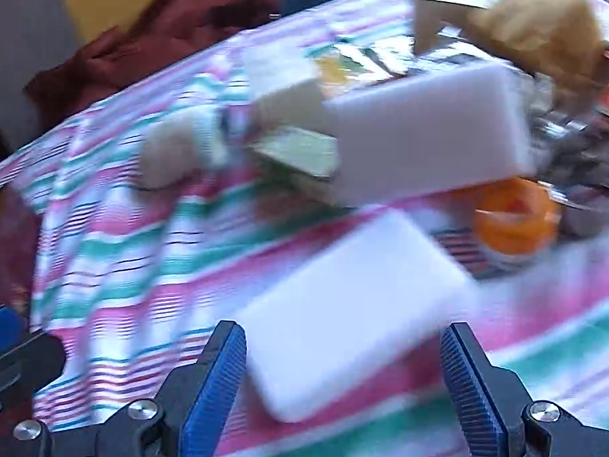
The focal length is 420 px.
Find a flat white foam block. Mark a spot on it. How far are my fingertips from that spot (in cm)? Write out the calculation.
Where the fingertips would meet: at (345, 333), depth ≈ 12.9 cm
Flat white foam block: at (344, 306), depth ≈ 17.1 cm
Ahead = object depth - fingertip depth = 17.1 - 12.9 = 4.2 cm
Right of the fingertips ≈ 0.0 cm
Down from the fingertips ≈ 0.0 cm
Straight-line distance = √(ahead² + right² + down²) = √(4.2² + 0.0² + 0.0²) = 4.2 cm
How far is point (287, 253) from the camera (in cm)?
23.2
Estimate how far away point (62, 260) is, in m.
0.27
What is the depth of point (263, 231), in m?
0.25
